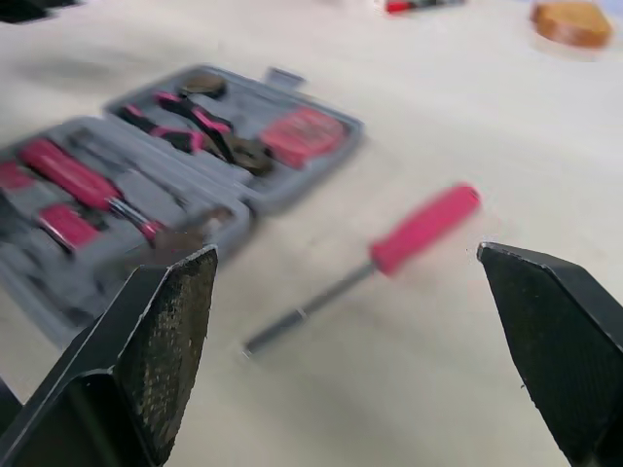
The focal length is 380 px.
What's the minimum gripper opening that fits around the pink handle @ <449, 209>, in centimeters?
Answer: 2.3 cm, roughly.
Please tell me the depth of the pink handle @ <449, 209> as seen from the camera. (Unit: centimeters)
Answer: Somewhere near 23.6 cm.
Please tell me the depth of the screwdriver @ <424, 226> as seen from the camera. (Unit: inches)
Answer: Its depth is about 9.0 in.
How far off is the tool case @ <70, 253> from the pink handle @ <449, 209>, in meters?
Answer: Roughly 0.224 m.
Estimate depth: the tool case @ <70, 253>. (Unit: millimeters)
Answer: 211 mm.
